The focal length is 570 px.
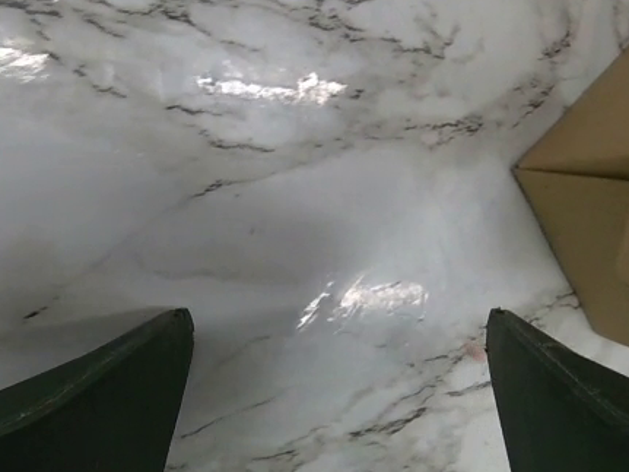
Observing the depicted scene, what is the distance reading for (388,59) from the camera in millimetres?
172

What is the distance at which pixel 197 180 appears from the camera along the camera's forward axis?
153mm

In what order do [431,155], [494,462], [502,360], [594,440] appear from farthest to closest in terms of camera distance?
[494,462] > [431,155] > [502,360] > [594,440]

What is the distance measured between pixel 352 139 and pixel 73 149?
0.246ft

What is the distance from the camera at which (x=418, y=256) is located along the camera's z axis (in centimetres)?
18.7

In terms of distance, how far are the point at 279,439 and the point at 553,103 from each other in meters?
0.151

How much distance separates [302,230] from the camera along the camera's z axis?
16.8cm

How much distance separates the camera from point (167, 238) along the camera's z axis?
151mm

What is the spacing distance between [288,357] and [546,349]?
83 mm

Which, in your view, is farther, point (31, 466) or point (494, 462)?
point (494, 462)

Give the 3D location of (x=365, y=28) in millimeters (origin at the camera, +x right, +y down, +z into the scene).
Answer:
(15, -60, 167)

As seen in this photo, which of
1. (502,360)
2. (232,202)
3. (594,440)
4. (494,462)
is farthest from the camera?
(494,462)

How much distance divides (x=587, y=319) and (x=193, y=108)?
178mm

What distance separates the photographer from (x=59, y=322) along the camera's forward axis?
14.3cm

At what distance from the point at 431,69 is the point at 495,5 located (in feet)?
0.112

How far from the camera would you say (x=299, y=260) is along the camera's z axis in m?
0.169

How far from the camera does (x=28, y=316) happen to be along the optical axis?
14.0 centimetres

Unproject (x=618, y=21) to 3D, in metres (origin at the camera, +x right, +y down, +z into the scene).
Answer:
(0.117, -0.083, 0.213)

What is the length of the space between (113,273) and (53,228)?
17mm

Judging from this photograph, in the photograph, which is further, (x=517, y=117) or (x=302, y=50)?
(x=517, y=117)

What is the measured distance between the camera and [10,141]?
0.438 feet

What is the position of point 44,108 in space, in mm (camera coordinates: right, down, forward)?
(-61, -29, 135)

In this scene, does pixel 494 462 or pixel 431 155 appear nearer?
pixel 431 155
